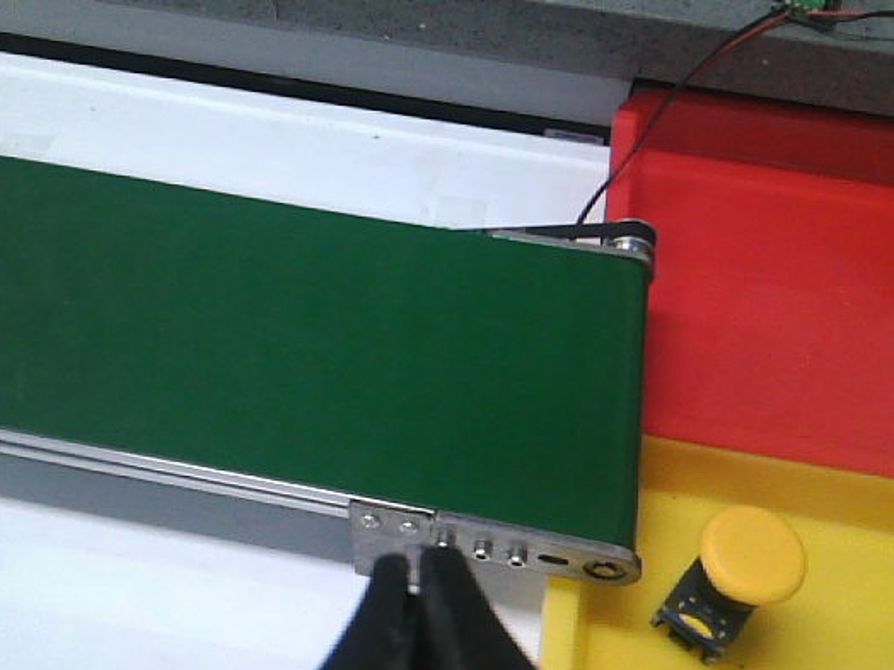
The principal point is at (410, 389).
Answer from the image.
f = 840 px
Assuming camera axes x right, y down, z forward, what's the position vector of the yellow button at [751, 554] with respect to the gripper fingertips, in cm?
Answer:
(12.1, 2.8, 19.2)
